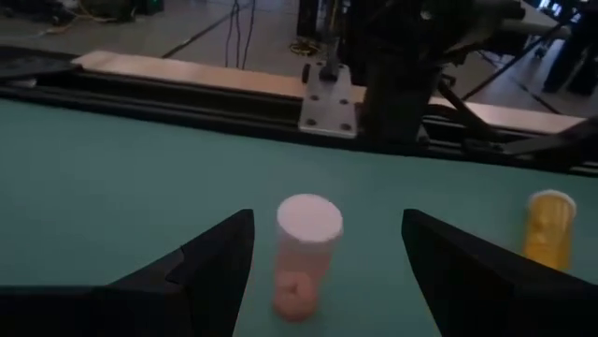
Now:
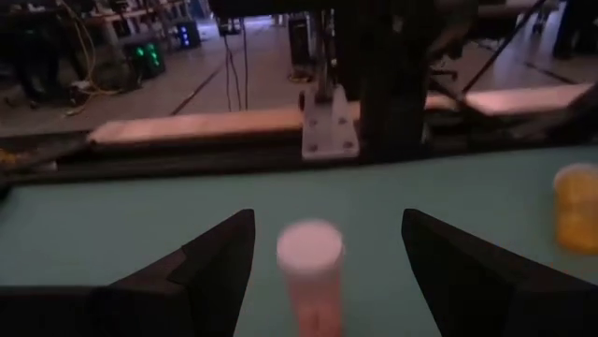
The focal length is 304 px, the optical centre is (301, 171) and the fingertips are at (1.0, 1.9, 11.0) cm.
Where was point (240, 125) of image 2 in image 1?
[237, 84]
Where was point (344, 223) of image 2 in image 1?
[333, 199]
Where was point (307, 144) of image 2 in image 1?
[305, 118]
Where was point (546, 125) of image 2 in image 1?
[534, 148]
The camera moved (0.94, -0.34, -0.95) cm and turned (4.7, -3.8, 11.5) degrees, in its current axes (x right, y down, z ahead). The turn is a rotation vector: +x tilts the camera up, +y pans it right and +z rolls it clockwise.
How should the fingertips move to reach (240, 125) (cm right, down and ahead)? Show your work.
Match in image 1: (237, 84)
Lens distortion: small
Corrected for the turn = (237, 84) rotated by (-4.7, 3.8, -11.5) degrees = (246, 123)
Parallax in x = 246 - 240 = 6 px, too small to triangulate
Depth by eye ≈ 33.5 cm
Right of the camera = (x - centre x) × depth / focal length = (240 - 301) × 33.5 / 304 = -6.7 cm
Down from the camera = (y - centre y) × depth / focal length = (125 - 171) × 33.5 / 304 = -5.1 cm
Offset = (right, down, depth) - fingertips = (-6.7, -5.1, 33.5) - (1.0, 1.9, 11.0) = (-7.7, -7.0, 22.5) cm
Is that point where the fingertips would close? no
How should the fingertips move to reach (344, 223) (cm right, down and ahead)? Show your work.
Match in image 1: (333, 199)
Lens distortion: small
Corrected for the turn = (333, 199) rotated by (-4.7, 3.8, -11.5) degrees = (361, 215)
Parallax in x = 361 - 344 = 17 px
Pixels from centre = 361 - 301 = 60 px
Depth = (focal length × move right - pixels from centre × move ahead) / parallax = (304 × 0.94 - 60 × (-0.95)) / 17 = (285.76 - (-57)) / 17 = 342.76 / 17 = 20.2 cm
Right of the camera = (x - centre x) × depth / focal length = (344 - 301) × 20.2 / 304 = 2.9 cm
Down from the camera = (y - centre y) × depth / focal length = (223 - 171) × 20.2 / 304 = 3.5 cm
Offset = (right, down, depth) - fingertips = (2.9, 3.5, 20.2) - (1.0, 1.9, 11.0) = (1.9, 1.6, 9.2) cm
Is that point where the fingertips would close? no
